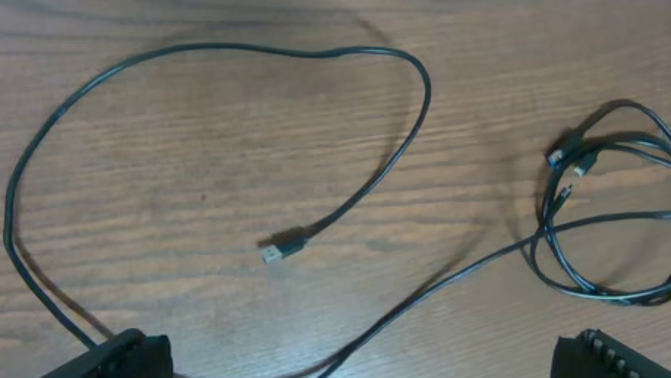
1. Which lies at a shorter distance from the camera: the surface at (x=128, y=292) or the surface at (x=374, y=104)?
The surface at (x=128, y=292)
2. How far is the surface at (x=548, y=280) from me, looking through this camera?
15 in
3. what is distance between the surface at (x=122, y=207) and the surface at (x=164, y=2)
6 in
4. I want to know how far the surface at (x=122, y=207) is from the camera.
13 in
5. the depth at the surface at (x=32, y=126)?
13 in
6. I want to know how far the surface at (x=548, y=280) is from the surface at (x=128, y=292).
13 in
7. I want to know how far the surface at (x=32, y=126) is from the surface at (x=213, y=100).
5 in
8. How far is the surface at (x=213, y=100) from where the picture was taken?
14 in
